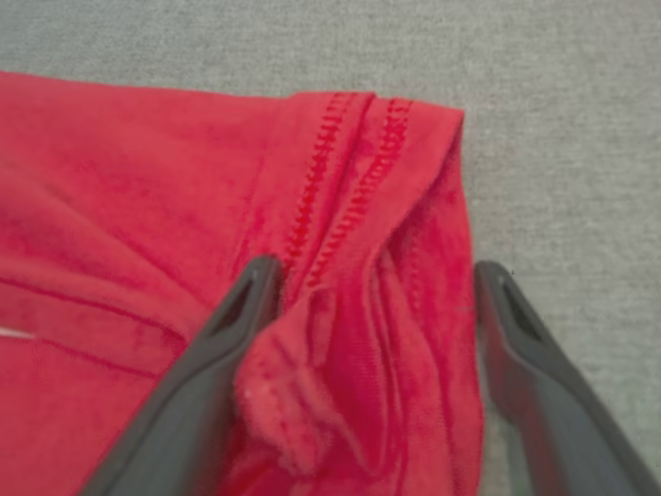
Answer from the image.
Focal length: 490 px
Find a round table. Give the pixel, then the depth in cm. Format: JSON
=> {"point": null, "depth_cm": null}
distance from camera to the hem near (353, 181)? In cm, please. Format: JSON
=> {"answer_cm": 11.2}
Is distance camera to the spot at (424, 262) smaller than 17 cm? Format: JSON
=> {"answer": true}
